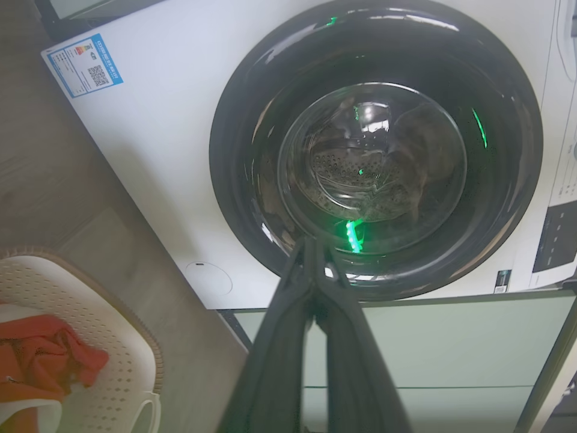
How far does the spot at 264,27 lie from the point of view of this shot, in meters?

0.374 meters

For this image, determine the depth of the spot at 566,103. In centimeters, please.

35.2 centimeters

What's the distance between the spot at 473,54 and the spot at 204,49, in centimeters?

34.3 centimeters

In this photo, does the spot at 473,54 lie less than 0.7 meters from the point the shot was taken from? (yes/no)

Yes

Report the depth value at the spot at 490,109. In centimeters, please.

34.1 centimeters

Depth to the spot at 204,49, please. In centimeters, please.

40.8 centimeters

